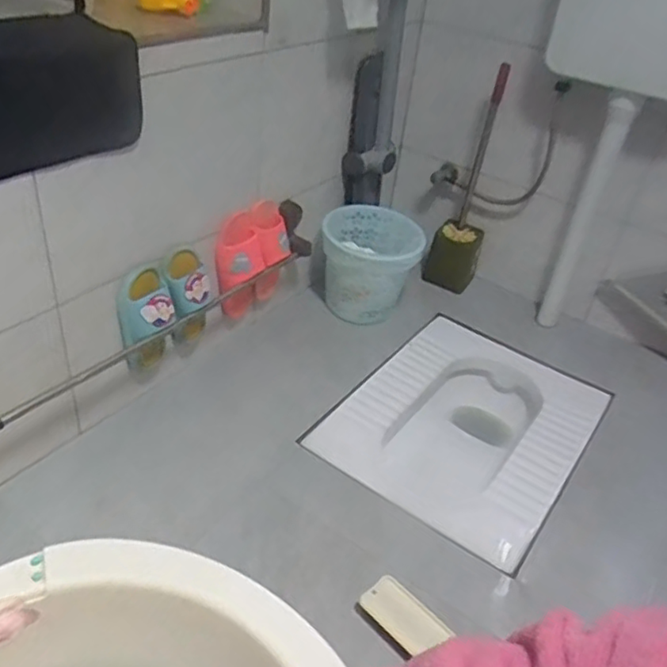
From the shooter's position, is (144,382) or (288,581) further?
(144,382)

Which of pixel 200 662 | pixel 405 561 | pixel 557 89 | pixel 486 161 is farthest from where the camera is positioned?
pixel 486 161

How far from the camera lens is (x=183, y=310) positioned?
110.9 cm

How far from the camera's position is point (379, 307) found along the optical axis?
1420mm

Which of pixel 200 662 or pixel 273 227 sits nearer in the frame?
pixel 200 662

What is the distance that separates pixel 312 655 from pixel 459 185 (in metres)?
1.203

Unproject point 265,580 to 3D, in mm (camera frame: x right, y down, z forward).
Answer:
(-101, 369, 942)

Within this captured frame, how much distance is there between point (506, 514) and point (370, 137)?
0.884 meters

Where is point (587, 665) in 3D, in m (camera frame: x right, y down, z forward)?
(0.109, 0.143, 0.272)

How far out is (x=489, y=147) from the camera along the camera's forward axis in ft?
4.795

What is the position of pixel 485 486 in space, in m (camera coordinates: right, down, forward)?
(0.270, 0.273, 1.122)

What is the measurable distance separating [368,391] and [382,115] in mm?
663

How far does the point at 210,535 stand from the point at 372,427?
0.366m

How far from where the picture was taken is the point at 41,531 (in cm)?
97.0

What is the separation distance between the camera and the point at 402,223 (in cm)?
147.3

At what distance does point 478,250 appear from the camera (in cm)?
158.8

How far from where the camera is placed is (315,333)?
55.08 inches

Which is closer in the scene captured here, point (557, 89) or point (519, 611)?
point (519, 611)

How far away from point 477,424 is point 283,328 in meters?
0.492

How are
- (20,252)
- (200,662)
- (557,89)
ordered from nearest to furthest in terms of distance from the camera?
(200,662) < (20,252) < (557,89)

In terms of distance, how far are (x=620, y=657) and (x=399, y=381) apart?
3.711 ft

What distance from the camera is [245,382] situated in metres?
1.281

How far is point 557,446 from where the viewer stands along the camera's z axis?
123.2 centimetres
